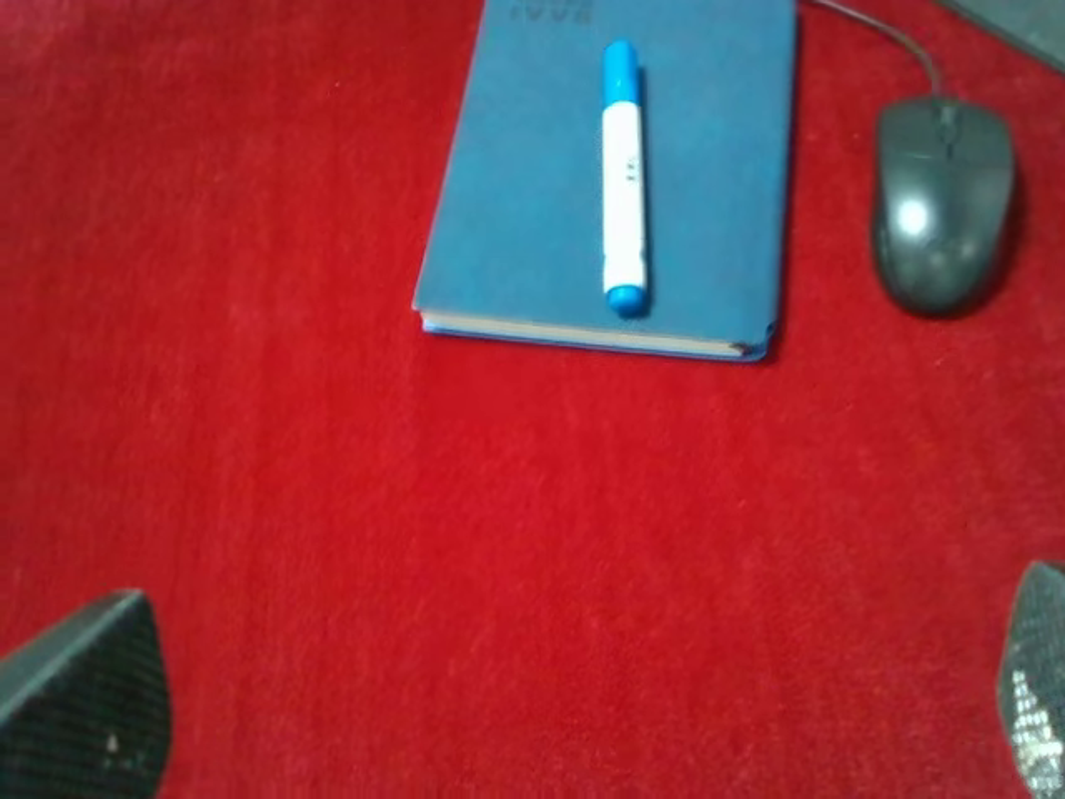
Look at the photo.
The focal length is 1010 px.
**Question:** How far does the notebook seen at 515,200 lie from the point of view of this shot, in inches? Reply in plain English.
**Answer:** The depth of the notebook seen at 515,200 is 18.2 in.

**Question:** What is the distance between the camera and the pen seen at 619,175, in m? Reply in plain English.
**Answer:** The estimated depth of the pen seen at 619,175 from the camera is 0.446 m.

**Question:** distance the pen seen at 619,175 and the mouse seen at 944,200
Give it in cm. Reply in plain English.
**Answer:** The segment joining the pen seen at 619,175 and the mouse seen at 944,200 has a length of 13.5 cm.

